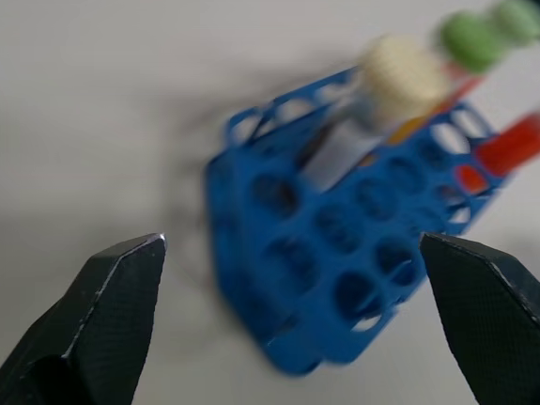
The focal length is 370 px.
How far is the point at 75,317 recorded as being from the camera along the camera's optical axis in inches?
2.36

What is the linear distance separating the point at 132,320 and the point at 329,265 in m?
0.120

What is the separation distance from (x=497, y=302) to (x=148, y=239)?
0.252 ft

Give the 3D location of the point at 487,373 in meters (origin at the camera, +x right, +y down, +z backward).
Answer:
(0.043, 0.034, -0.072)

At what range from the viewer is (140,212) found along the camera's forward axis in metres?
0.200

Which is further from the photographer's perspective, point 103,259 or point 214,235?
point 214,235

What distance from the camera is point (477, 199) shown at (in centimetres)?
25.2

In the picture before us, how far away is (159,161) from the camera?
0.715ft

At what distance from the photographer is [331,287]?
178mm

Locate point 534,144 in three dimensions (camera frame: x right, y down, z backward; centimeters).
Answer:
(17.5, -3.9, -24.6)

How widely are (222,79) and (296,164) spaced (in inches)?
4.17

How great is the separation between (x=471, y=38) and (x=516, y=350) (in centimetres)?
18.0

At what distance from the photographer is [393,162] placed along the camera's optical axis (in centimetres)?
23.9

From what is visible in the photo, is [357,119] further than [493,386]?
Yes

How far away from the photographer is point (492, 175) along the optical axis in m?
0.269

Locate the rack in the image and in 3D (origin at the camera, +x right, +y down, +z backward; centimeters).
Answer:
(334, 269), at (3.2, 3.3, -18.1)

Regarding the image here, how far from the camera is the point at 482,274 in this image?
0.246ft

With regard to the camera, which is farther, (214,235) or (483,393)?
(214,235)
